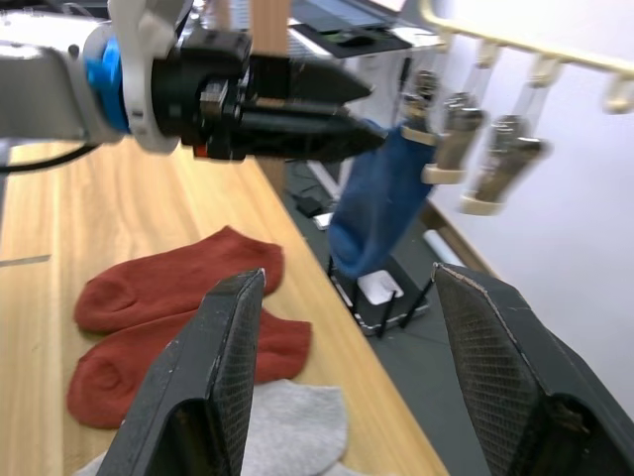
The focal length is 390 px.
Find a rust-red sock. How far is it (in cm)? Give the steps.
Position in the image: (144, 290)
Opposite edges: (78, 302), (282, 252)
Apparent size = sqrt((282 - 78)^2 + (302 - 252)^2) = 210 px
Real size: about 19.2 cm
Depth = focal length * real size / apparent size = 390 * 19.2 / 210 = 35.7 cm
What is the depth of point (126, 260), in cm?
39.1
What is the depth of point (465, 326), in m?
0.08
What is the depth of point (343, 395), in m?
0.31
